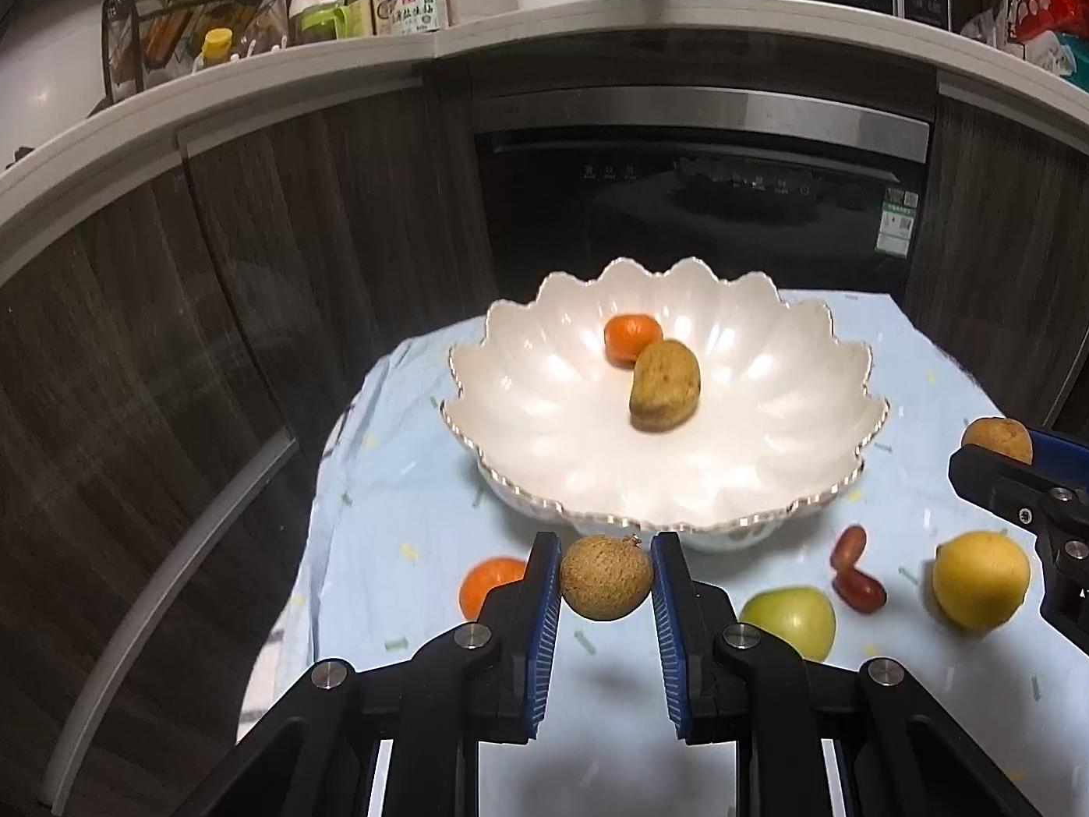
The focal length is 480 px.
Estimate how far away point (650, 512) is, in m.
0.281
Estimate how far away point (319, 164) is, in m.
0.396
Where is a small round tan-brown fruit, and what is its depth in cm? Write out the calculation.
Position in the image: (604, 571)
Edge pixels: (606, 535), (606, 620)
Span in pixels = 620 - 535 = 85 px
Actual span ≈ 2.0 cm
Depth = focal length × actual span / span in pixels = 480 × 2.0 / 85 = 11.3 cm
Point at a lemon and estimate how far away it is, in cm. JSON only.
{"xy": [981, 575], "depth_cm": 18.1}
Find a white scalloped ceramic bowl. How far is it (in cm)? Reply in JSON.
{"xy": [786, 417], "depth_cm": 33.2}
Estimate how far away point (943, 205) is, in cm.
41.5
